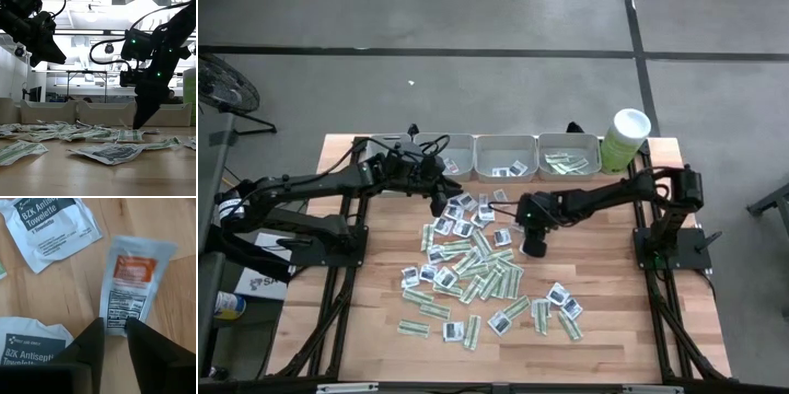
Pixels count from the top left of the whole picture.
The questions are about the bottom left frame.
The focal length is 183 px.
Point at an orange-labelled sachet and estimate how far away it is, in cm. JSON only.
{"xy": [134, 287], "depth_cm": 10.3}
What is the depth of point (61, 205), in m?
0.108
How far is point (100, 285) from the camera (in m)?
0.111
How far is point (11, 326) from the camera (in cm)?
10.6
